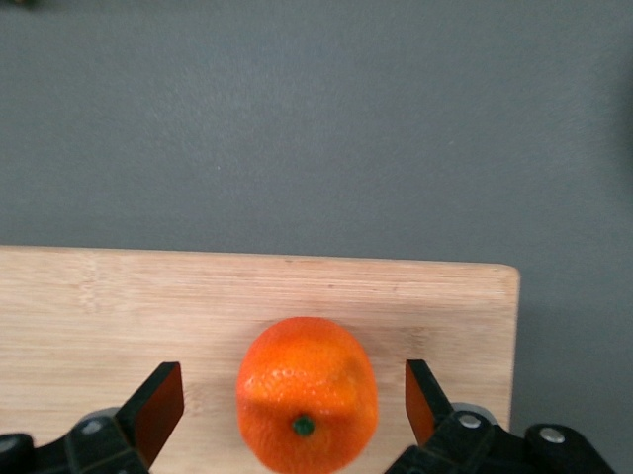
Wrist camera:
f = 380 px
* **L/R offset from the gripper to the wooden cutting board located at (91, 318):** left 12 centimeters
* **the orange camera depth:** 16 centimeters
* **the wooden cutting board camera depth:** 22 centimeters
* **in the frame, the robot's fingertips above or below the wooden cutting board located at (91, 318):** below
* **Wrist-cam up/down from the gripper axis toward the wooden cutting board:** up
